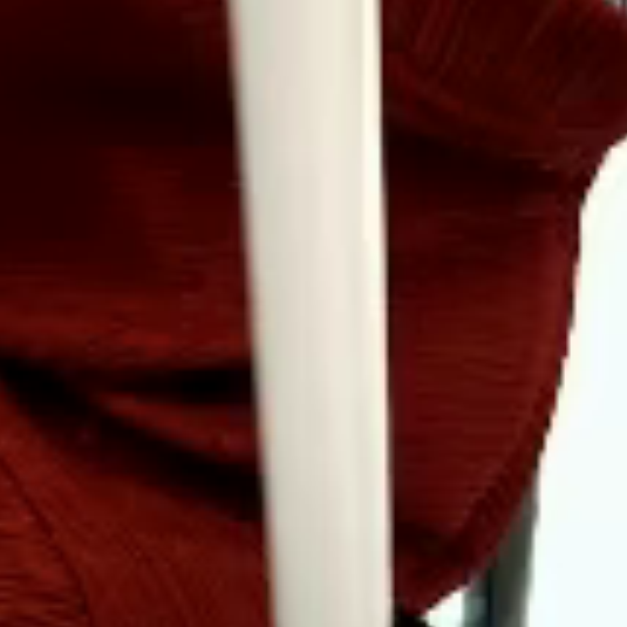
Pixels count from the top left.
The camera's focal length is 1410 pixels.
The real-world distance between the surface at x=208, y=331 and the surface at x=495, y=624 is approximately 12 cm.
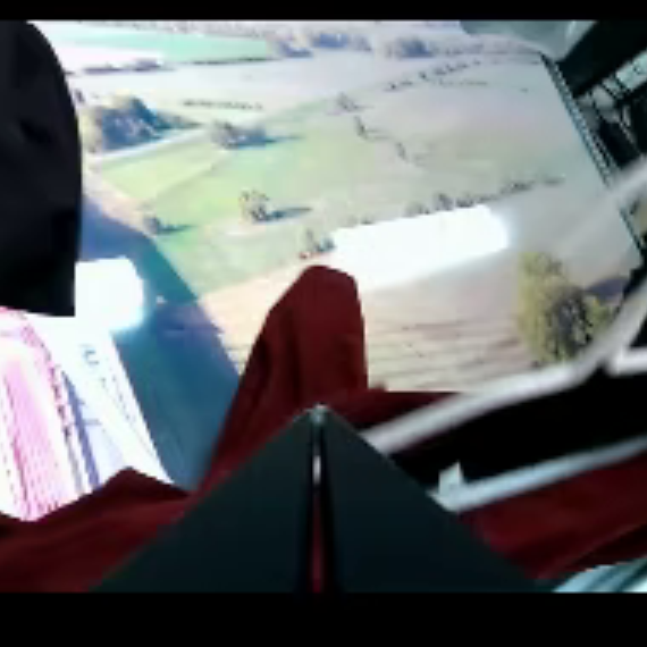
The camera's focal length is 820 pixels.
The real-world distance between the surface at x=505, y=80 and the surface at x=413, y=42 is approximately 17 cm.
